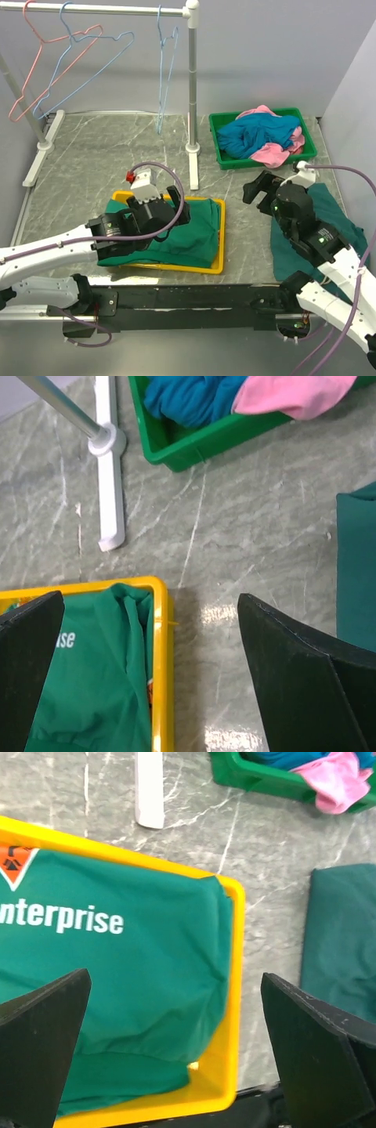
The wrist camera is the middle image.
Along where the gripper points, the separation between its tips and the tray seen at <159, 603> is 9.7 cm.
